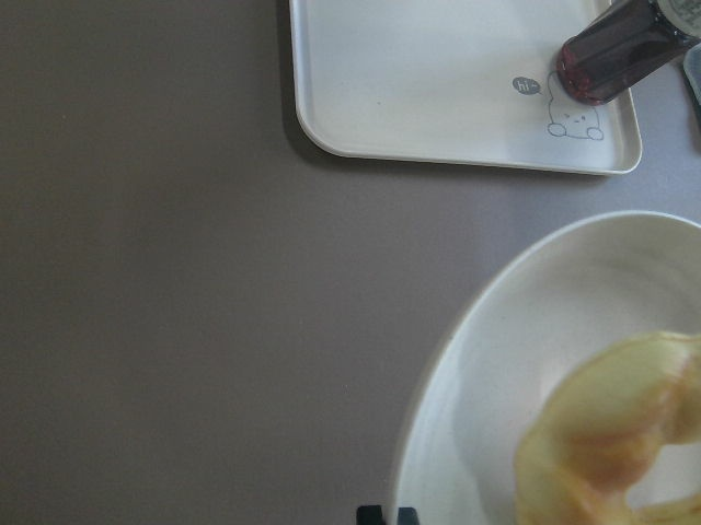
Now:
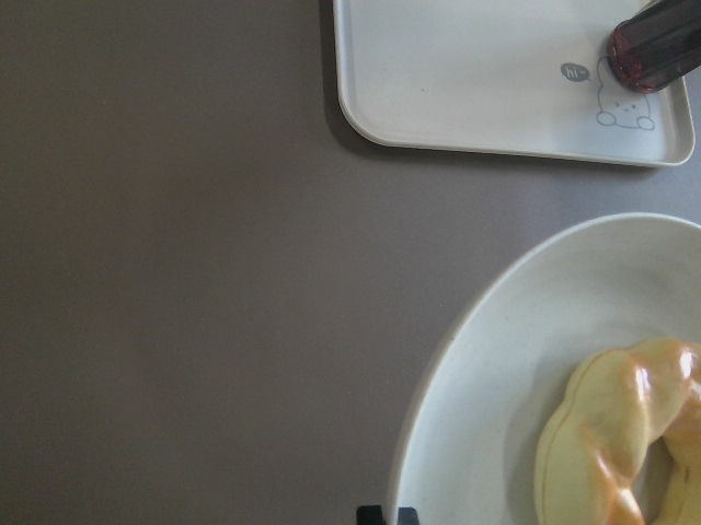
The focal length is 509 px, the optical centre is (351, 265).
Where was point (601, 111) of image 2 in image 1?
[552, 122]
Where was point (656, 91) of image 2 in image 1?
[605, 103]
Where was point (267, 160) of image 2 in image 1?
[226, 171]
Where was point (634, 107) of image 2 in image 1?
[584, 118]
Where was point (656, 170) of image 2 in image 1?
[606, 178]
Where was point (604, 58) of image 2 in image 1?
[554, 72]
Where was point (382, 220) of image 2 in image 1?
[341, 229]
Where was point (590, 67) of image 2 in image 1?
[541, 81]
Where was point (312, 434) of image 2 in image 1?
[273, 442]
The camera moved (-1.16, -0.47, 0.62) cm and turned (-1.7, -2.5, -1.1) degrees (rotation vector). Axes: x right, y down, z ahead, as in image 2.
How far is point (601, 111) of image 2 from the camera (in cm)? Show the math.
In image 1: (552, 122)
Lens distortion: small
Corrected for the turn = (552, 122) rotated by (1.7, 2.5, 1.1) degrees = (583, 107)
Shift in x = 583 − 601 = -18 px
Pixels from centre = 583 − 351 = 232 px
Depth = (focal length × move right − pixels from centre × move ahead) / shift = (509 × (-1.16) − 232 × 0.62) / (-18) = (-590.44 − 143.84) / (-18) = -734.28 / (-18) = 40.8 cm
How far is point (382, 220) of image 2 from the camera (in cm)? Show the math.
In image 1: (341, 229)
Lens distortion: small
Corrected for the turn = (341, 229) rotated by (1.7, 2.5, 1.1) degrees = (364, 214)
Shift in x = 364 − 382 = -18 px
Pixels from centre = 364 − 351 = 13 px
Depth = (focal length × move right − pixels from centre × move ahead) / shift = (509 × (-1.16) − 13 × 0.62) / (-18) = (-590.44 − 8.06) / (-18) = -598.5 / (-18) = 33.2 cm
